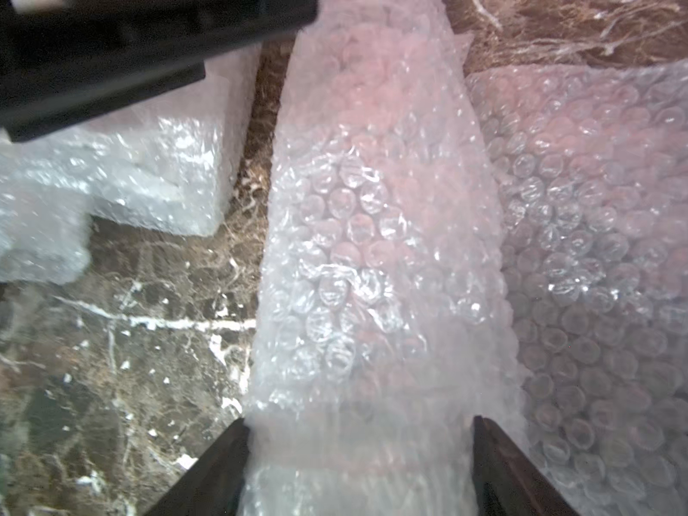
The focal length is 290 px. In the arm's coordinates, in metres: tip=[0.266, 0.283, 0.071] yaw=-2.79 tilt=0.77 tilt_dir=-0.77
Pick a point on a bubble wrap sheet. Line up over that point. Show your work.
Bubble wrap sheet: at (633, 158)
Where the gripper would land: (400, 399)
Gap right in the image ≈ 0.103 m
Gap up in the image ≈ 0.098 m
Image right, in the arm's axes = (cos(yaw), sin(yaw)) = (cos(-2.79), sin(-2.79)) = (-0.939, -0.344)
Image up, in the arm's axes = (-sin(yaw), cos(yaw)) = (0.344, -0.939)
Move = gap right × image right + gap up × image up = 0.103 × (-0.939, -0.344) + 0.098 × (0.344, -0.939) = (-0.063, -0.127) m
Target = tip + move = (0.266, 0.283) + (-0.063, -0.127) = (0.203, 0.156) m
Distance to move = √((-0.063)² + (-0.127)²) = 0.142 m
Lined up already (within 0.02 m)? 0.142 ≥ 0.02, so no
